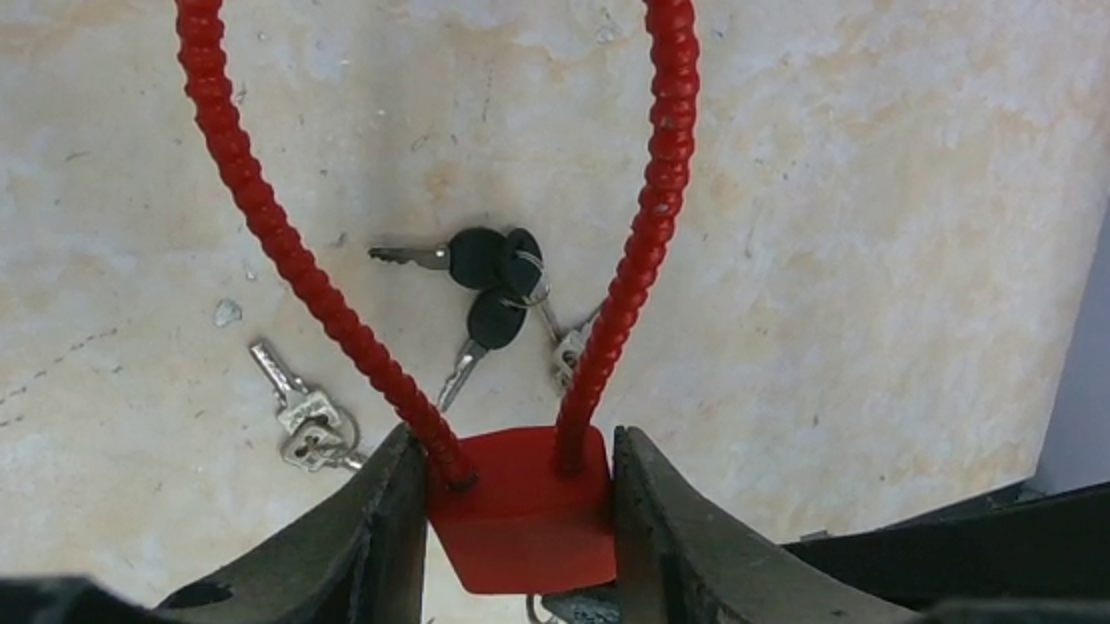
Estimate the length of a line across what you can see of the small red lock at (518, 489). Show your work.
Physical size ≈ 3.3 cm
Edges: (516, 428), (524, 593)
Size in the image = √((524 − 516)² + (593 − 428)²) = 165 px
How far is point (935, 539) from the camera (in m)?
0.16
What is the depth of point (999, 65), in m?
0.43
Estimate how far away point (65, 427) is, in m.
0.23
